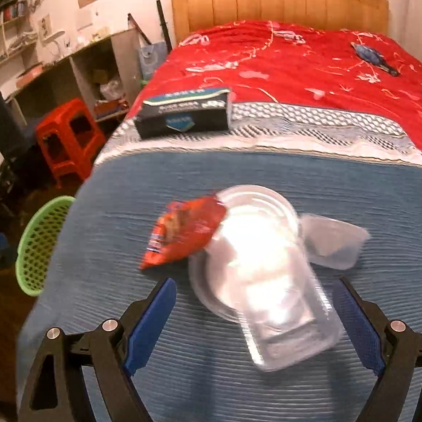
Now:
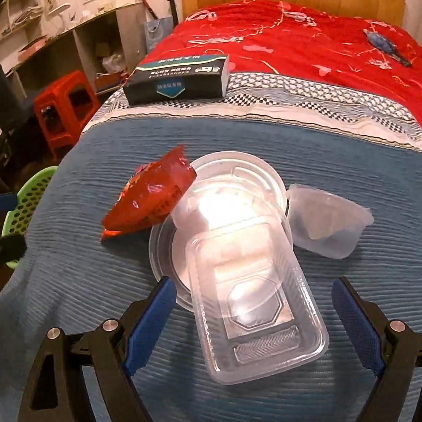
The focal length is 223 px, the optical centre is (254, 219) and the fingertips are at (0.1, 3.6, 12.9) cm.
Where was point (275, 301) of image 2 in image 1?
[298, 307]
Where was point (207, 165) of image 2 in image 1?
[227, 199]
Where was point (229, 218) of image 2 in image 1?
[253, 243]
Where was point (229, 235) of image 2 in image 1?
[254, 258]
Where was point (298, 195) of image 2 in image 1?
[308, 222]
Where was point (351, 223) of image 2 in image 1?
[352, 241]
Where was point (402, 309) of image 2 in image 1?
[400, 305]
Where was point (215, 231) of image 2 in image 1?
[243, 255]
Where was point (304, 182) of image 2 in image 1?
[311, 207]
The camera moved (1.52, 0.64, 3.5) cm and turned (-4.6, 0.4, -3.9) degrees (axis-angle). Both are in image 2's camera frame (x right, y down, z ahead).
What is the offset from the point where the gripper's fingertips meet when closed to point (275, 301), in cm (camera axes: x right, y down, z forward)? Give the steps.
Same point in image 1: (298, 307)
Lens distortion: too large to triangulate
Depth by eye ≈ 12.6 cm
Right of the camera ≈ 1.3 cm
Down from the camera ≈ 4.9 cm
From the fingertips = (right, down, depth) − fingertips = (1.3, 4.9, 12.6) − (0.1, 3.6, 12.9) = (1.2, 1.3, -0.3) cm
If I closed now, would that point be between the fingertips? maybe
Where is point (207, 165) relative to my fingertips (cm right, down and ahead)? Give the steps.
Same point in image 1: (227, 199)
Lens distortion: too large to triangulate
Depth by eye ≈ 19.4 cm
Right of the camera ≈ -4.2 cm
Down from the camera ≈ -4.9 cm
From the fingertips = (right, down, depth) − fingertips = (-4.2, -4.9, 19.4) − (0.1, 3.6, 12.9) = (-4.3, -8.5, 6.5) cm
If I closed now, would that point be between the fingertips? no
